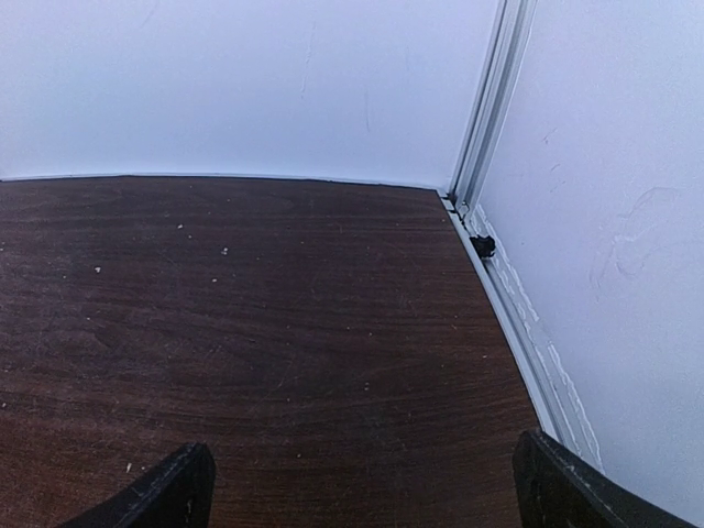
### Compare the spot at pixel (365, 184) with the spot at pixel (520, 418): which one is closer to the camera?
the spot at pixel (520, 418)

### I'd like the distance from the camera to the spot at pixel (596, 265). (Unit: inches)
9.8 inches

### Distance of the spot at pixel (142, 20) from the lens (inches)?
11.6 inches

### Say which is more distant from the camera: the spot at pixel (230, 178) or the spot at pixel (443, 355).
the spot at pixel (230, 178)

